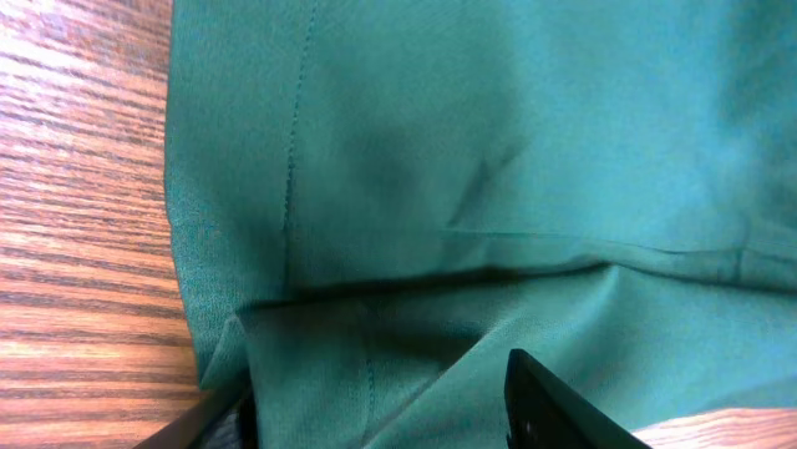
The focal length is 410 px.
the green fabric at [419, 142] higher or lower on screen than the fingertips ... higher
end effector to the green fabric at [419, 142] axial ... 2.5 cm
